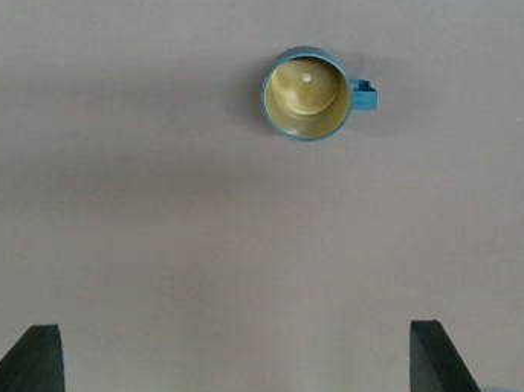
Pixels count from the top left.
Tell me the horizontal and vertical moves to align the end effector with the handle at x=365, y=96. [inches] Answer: 4.1 inches to the right, 1.2 inches up
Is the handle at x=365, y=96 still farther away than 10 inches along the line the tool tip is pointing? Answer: yes
